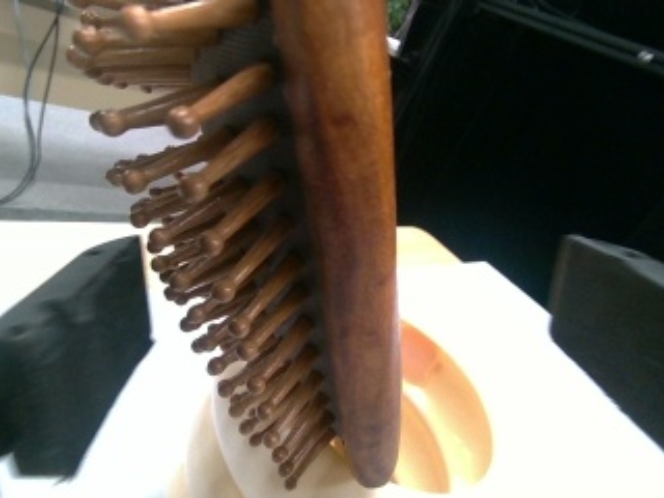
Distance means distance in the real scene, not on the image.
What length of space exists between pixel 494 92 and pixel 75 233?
120.5cm

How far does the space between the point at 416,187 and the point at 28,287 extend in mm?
1302

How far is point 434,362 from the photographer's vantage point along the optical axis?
17.9 cm

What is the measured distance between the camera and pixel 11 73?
1.127 meters

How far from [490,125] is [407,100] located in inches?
10.22

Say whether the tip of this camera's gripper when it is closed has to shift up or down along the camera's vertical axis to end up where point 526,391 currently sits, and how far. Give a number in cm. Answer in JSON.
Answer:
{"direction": "down", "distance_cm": 11.3}

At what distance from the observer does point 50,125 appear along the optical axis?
175.3 cm

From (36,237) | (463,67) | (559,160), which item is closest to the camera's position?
(36,237)

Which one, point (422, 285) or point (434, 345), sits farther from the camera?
point (422, 285)

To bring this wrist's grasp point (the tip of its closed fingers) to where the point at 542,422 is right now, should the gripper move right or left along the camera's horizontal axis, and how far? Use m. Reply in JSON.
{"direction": "right", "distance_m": 0.156}

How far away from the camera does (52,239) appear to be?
0.293m

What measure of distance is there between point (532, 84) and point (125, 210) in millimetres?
1308

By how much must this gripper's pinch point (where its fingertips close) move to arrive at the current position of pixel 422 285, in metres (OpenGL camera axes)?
(0.086, -0.034, -0.339)

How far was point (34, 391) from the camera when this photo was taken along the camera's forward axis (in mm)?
58

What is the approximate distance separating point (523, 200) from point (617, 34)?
1.371ft

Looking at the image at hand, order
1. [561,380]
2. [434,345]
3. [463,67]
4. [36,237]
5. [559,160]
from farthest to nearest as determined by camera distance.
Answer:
[463,67] → [559,160] → [561,380] → [36,237] → [434,345]

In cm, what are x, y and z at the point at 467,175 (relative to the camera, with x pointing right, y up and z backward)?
(39.0, 21.3, -132.6)

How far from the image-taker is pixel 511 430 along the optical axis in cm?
32.4

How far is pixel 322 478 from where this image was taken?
11.2cm

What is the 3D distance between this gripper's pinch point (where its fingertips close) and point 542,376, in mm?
358

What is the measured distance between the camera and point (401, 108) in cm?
139.8

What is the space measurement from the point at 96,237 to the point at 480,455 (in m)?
0.286

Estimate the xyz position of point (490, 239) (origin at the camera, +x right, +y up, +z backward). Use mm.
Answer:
(441, 26, -1287)

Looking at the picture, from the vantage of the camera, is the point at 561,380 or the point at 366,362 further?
the point at 561,380

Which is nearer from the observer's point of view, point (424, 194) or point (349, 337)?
point (349, 337)

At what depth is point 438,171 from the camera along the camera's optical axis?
1.390 m

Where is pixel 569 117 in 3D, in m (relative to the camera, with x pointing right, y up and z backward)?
(0.574, 0.320, -1.124)
